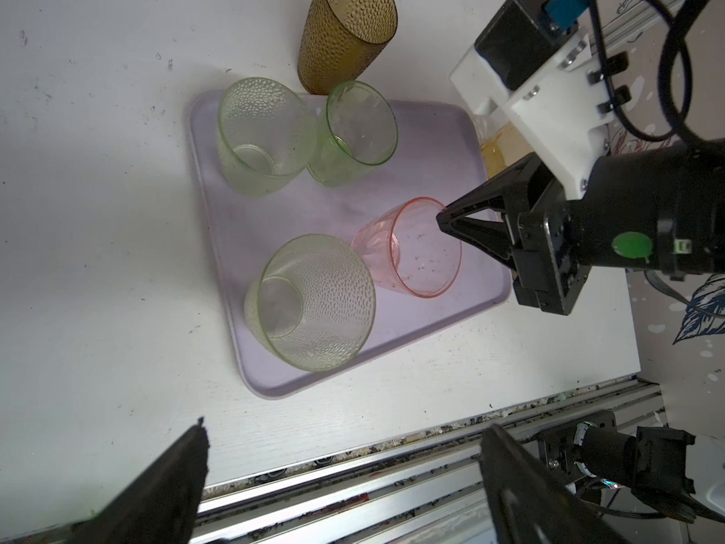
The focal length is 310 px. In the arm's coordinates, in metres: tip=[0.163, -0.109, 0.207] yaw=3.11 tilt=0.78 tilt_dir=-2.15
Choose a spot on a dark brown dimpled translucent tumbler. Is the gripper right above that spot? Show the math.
Dark brown dimpled translucent tumbler: pixel (346, 32)
Going straight down, the gripper lands at: (236, 366)
Gap right in the image ≈ 0.059 m
Gap up in the image ≈ 0.255 m
Image right, in the arm's axes = (cos(yaw), sin(yaw)) = (cos(3.11), sin(3.11)) = (-1.000, 0.032)
Image up, in the arm's axes = (-sin(yaw), cos(yaw)) = (-0.032, -1.000)
Move = gap right * image right + gap up * image up = 0.059 * (-1.000, 0.032) + 0.255 * (-0.032, -1.000) = (-0.067, -0.253) m
Goal = tip + move = (0.163, -0.109) + (-0.067, -0.253) = (0.096, -0.362) m
Length of the move = sqrt((-0.067)^2 + (-0.253)^2) = 0.262 m
Lined up (within 0.02 m)? 0.262 >= 0.02, so no
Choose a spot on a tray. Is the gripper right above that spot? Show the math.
Tray: pixel (433, 167)
Going straight down, the gripper lands at: (236, 366)
Gap right in the image ≈ 0.241 m
Gap up in the image ≈ 0.226 m
Image right, in the arm's axes = (cos(yaw), sin(yaw)) = (cos(3.11), sin(3.11)) = (-1.000, 0.032)
Image up, in the arm's axes = (-sin(yaw), cos(yaw)) = (-0.032, -1.000)
Move = gap right * image right + gap up * image up = 0.241 * (-1.000, 0.032) + 0.226 * (-0.032, -1.000) = (-0.248, -0.218) m
Goal = tip + move = (0.163, -0.109) + (-0.248, -0.218) = (-0.085, -0.327) m
Length of the move = sqrt((-0.248)^2 + (-0.218)^2) = 0.330 m
Lined up (within 0.02 m)? 0.330 >= 0.02, so no
